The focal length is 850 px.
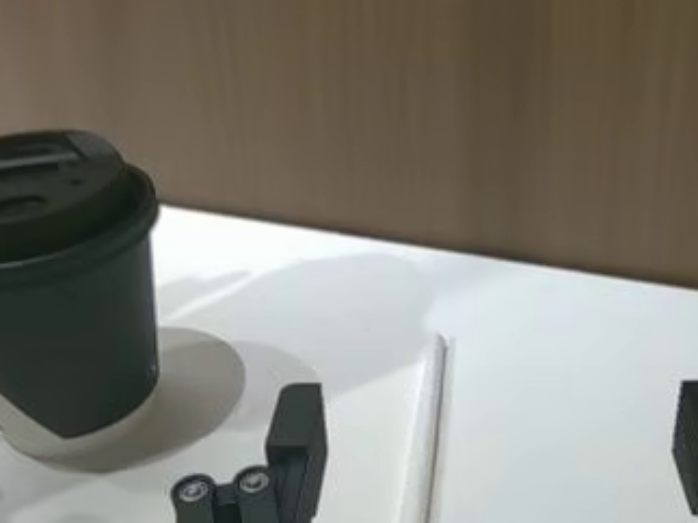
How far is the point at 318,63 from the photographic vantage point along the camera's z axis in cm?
43.9

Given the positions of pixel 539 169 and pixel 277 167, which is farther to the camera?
pixel 277 167

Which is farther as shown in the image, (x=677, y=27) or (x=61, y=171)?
(x=677, y=27)

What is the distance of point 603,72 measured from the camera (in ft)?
1.24

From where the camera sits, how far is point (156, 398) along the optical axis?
374 millimetres

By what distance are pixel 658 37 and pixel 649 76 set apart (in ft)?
0.06

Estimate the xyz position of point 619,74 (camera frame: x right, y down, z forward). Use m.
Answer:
(0.124, -0.086, 0.376)

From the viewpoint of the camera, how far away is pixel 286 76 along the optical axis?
1.480ft

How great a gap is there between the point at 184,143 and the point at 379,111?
0.13 metres

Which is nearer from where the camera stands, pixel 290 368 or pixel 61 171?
pixel 61 171

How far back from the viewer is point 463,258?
1.499 ft

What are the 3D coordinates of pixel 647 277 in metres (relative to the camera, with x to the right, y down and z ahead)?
(0.154, 0.008, 0.425)

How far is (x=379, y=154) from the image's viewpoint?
17.85 inches

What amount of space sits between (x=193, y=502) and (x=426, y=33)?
30.3 centimetres

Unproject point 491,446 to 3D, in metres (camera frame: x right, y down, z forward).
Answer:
(0.057, 0.074, 0.337)

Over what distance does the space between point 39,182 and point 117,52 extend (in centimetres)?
19.8

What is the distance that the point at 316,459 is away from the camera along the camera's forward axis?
0.537ft

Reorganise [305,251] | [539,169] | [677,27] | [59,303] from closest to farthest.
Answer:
[59,303], [677,27], [539,169], [305,251]

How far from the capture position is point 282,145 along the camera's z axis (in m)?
0.47

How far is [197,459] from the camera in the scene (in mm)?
341

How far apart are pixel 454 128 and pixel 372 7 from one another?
0.236 feet

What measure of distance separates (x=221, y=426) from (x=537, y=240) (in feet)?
0.62

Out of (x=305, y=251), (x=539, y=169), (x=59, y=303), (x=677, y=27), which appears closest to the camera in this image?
(x=59, y=303)
